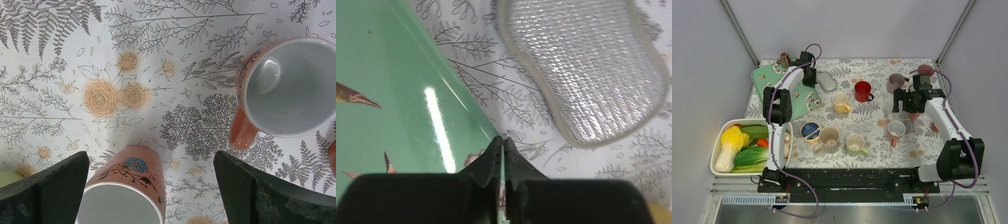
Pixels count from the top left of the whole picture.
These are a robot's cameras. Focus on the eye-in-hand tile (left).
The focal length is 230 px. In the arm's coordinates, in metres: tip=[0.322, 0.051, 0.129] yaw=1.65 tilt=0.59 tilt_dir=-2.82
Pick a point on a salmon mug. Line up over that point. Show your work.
Salmon mug: pixel (129, 179)
Where the gripper would land: (168, 112)
Error right in the image ≈ -0.022 m
Error up in the image ≈ -0.035 m
Image right, in the arm's axes = (cos(yaw), sin(yaw)) = (cos(1.65), sin(1.65)) = (-0.079, 0.997)
Image up, in the arm's axes = (-sin(yaw), cos(yaw)) = (-0.997, -0.079)
Move = error right × image right + error up × image up = -0.022 × (-0.079, 0.997) + (-0.035) × (-0.997, -0.079) = (0.037, -0.019) m
New position = tip + move = (0.322, 0.051) + (0.037, -0.019) = (0.359, 0.032) m
Distance to move = √(0.037² + (-0.019)²) = 0.042 m
Lined up before moving (within 0.02 m)? 0.042 ≥ 0.02, so no
